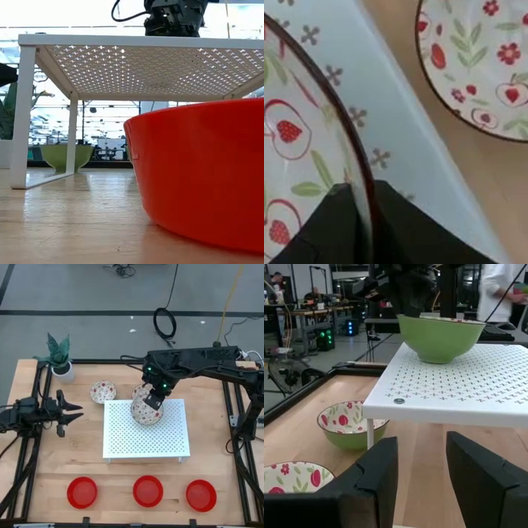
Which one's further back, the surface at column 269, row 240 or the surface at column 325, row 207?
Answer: The surface at column 269, row 240.
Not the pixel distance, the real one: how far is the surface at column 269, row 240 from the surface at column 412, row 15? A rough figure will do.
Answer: 197 millimeters.
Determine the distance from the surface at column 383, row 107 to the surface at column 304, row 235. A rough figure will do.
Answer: 66 millimeters.
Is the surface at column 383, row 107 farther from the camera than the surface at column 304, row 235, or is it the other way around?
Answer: The surface at column 383, row 107.
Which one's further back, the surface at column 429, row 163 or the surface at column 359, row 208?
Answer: The surface at column 429, row 163.
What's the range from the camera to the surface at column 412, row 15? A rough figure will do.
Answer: 280 millimeters.
